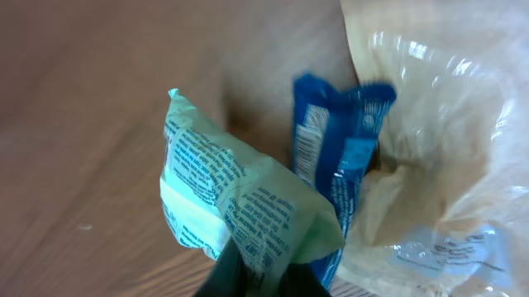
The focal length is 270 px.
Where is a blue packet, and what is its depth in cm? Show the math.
Position in the image: (339, 118)
Edges: (292, 134), (369, 161)
Apparent span = sqrt((369 - 292)^2 + (161 - 134)^2) = 82 px
Real span: about 5.1 cm
Distance = focal length * real span / apparent span = 270 * 5.1 / 82 = 16.8 cm
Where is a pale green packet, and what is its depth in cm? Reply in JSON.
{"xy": [241, 189], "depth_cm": 8.6}
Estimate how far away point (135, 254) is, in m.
0.267
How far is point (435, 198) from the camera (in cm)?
16.2
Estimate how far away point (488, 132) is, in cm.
15.7
